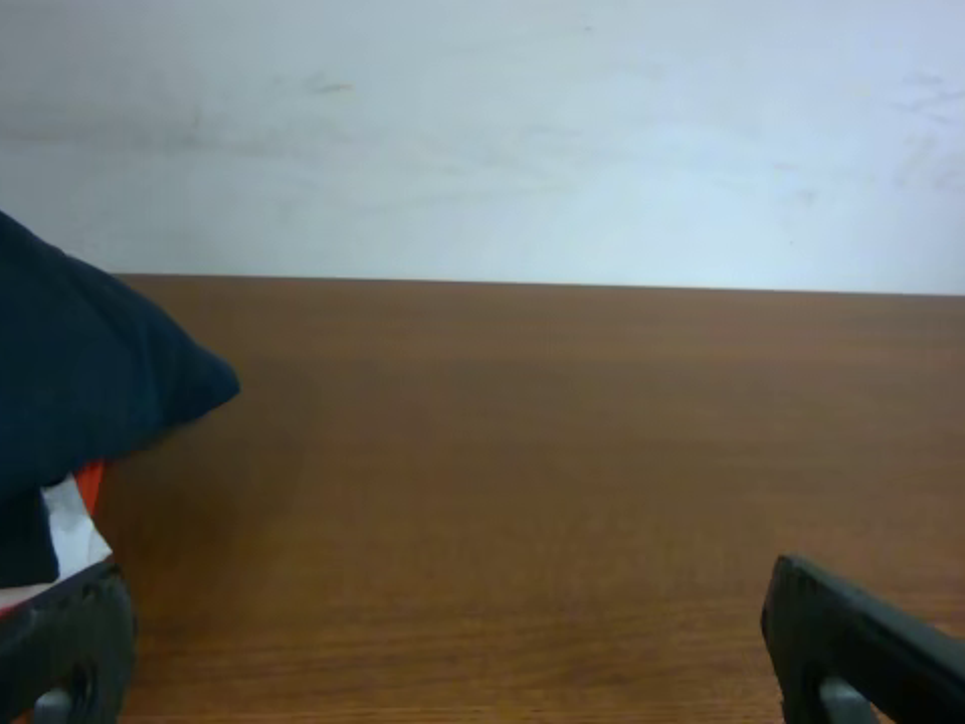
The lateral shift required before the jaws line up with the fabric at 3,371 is sixteen centimetres to the left.
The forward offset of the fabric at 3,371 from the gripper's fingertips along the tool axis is fourteen centimetres.
